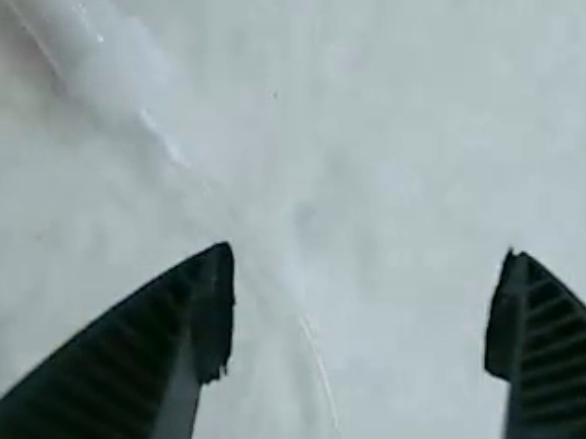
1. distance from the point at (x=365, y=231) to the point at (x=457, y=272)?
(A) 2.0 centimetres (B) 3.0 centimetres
B
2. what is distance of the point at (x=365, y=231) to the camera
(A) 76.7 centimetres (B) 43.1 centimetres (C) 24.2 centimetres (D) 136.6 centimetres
C
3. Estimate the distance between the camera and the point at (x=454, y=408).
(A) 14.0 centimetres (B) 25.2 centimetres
B
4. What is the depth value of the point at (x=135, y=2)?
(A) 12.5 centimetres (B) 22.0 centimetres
B
